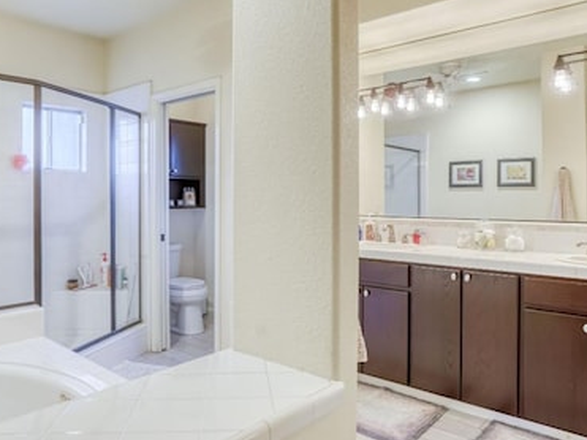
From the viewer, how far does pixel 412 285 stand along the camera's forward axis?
2.89 metres

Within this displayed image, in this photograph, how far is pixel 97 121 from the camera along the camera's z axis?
384 cm

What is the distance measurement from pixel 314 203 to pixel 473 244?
2.40 metres

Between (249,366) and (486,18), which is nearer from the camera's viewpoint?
(249,366)

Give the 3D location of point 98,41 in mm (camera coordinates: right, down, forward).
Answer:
(-1817, -1659, 4069)

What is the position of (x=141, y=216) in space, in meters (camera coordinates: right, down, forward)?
(-1.30, -0.04, 3.82)

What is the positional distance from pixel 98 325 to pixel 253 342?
2.94 metres

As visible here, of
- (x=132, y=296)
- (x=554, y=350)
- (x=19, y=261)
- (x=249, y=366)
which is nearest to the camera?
(x=249, y=366)

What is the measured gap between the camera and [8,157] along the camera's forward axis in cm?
313

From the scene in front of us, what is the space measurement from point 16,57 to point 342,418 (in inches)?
151

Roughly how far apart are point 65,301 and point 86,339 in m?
0.39

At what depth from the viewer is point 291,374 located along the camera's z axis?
1032 mm

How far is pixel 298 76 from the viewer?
1.02 meters

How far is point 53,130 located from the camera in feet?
11.4

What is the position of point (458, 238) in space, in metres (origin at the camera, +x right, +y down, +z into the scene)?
(1.10, 0.11, 3.25)

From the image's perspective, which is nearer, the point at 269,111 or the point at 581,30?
the point at 269,111

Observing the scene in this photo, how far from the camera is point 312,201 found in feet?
3.31

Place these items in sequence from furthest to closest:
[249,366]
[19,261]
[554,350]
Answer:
[19,261]
[554,350]
[249,366]

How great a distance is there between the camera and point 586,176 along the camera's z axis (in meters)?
2.86

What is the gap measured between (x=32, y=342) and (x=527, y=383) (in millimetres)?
2653

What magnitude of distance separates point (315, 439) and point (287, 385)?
123 mm

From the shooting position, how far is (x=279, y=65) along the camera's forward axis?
1.05 metres

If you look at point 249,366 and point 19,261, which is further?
point 19,261
